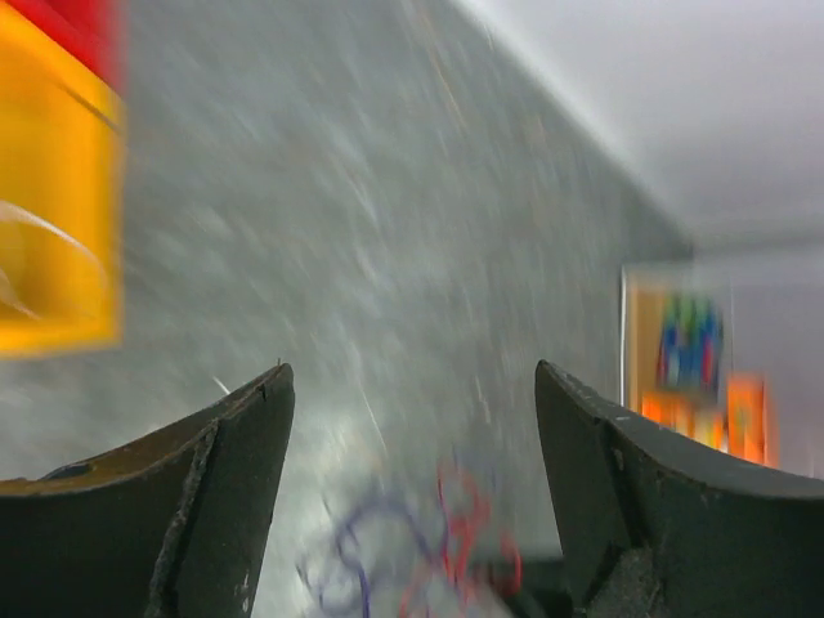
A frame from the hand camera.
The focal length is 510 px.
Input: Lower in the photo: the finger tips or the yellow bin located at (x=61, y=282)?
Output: The finger tips.
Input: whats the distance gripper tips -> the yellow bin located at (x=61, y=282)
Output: 17.1 cm.
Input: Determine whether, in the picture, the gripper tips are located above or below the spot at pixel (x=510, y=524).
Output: Above.
